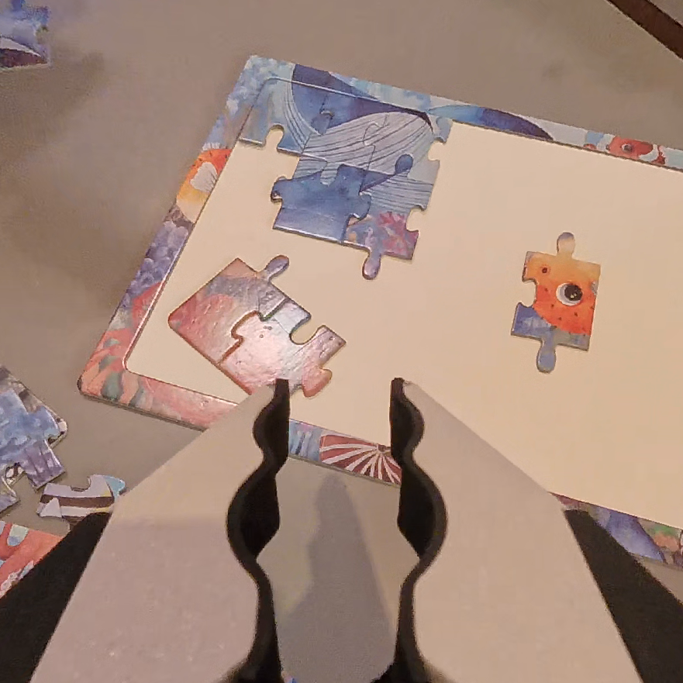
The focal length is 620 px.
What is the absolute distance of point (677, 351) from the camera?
27.8 centimetres

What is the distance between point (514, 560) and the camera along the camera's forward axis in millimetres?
81

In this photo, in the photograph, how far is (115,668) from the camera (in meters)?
0.06

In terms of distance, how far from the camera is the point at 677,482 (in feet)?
0.81

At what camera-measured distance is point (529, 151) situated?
34.1 cm

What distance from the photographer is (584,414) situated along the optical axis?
0.26 metres

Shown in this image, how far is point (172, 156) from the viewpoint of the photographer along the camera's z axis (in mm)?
339

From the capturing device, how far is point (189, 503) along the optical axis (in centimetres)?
9.1
